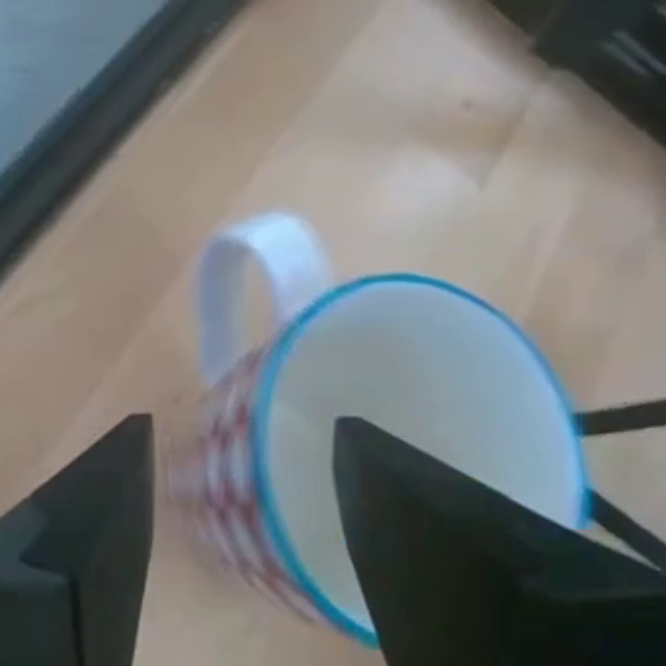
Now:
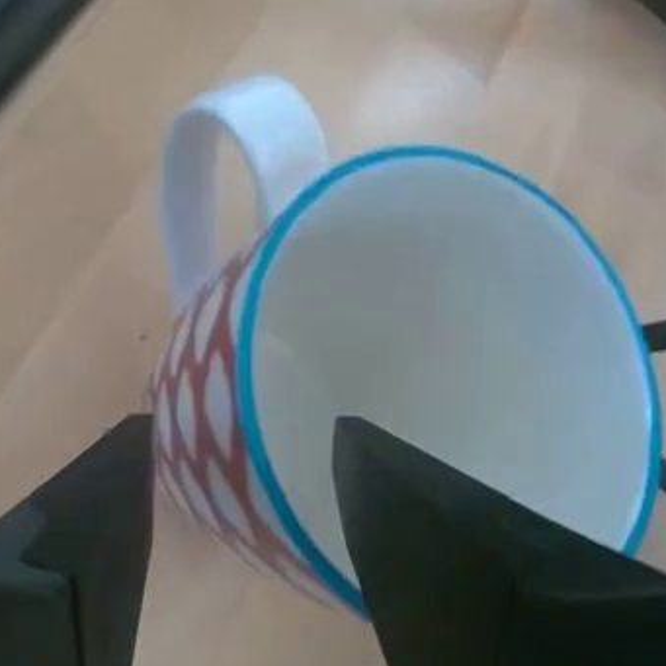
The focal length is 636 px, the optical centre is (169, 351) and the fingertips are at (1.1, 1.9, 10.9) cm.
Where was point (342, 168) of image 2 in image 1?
[338, 292]
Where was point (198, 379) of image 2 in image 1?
[225, 444]
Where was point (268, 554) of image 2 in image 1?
[277, 577]
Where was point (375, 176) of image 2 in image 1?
[365, 296]
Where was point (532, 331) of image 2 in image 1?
[491, 420]
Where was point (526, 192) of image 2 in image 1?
[484, 310]
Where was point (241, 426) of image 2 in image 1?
[256, 480]
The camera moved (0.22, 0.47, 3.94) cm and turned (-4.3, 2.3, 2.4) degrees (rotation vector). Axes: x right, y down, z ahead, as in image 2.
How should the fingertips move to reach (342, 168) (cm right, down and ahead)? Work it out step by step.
Match in image 1: (338, 292)
Lens distortion: small
With the camera's turn undone = (338, 292) rotated by (4.3, -2.3, -2.4) degrees = (309, 238)
Shift in y = 238 - 168 = 70 px
Pixels from centre = 238 - 351 = -113 px
Depth = (focal length * move down - pixels from centre * move ahead) / shift = (636 * 0.47 - (-113) * 3.94) / 70 = (298.92 - (-445.22)) / 70 = 744.14 / 70 = 10.6 cm
Right of the camera = (x - centre x) * depth / focal length = (342 - 169) * 10.6 / 636 = 2.9 cm
Down from the camera = (y - centre y) * depth / focal length = (168 - 351) * 10.6 / 636 = -3.0 cm
Offset = (right, down, depth) - fingertips = (2.9, -3.0, 10.6) - (1.1, 1.9, 10.9) = (1.8, -4.9, -0.3) cm
Between the fingers? no
